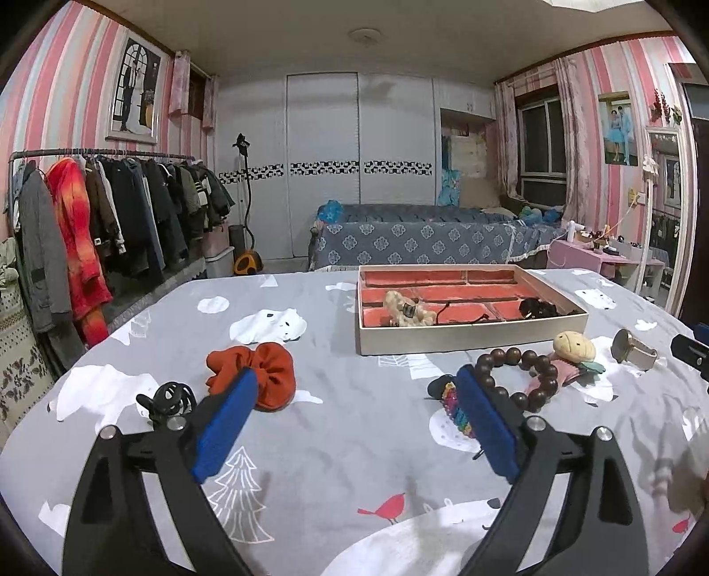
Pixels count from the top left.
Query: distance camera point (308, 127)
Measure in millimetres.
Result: About 3024 mm
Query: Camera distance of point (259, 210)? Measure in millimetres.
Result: About 3360 mm
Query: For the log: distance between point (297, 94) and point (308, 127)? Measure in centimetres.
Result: About 51.6 cm
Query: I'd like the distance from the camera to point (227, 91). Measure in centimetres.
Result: About 265.9 cm
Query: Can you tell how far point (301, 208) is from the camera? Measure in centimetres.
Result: About 341.2 cm
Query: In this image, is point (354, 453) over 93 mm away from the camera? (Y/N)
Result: Y
